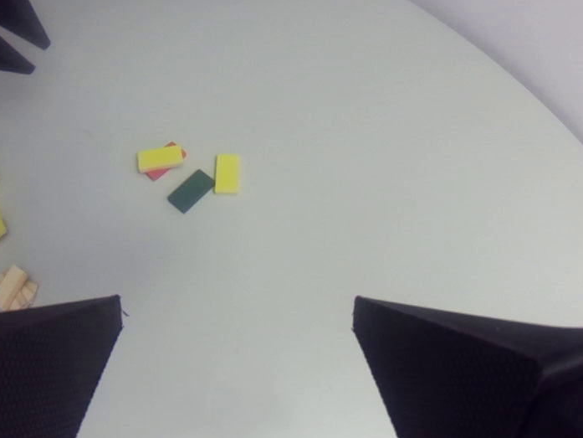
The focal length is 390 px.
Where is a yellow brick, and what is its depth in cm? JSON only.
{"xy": [161, 157], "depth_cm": 35.5}
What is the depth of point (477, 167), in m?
0.37
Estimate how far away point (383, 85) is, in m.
0.43
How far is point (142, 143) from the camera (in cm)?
37.4
